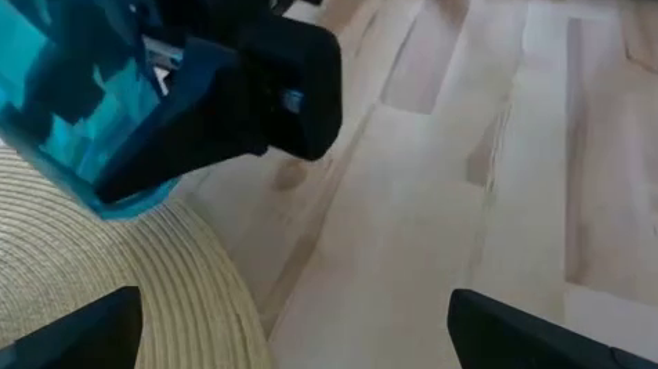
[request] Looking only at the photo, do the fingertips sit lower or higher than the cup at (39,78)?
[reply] lower
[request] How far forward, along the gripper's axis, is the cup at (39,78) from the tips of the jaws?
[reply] around 7.6 cm
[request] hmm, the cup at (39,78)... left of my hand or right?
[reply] left
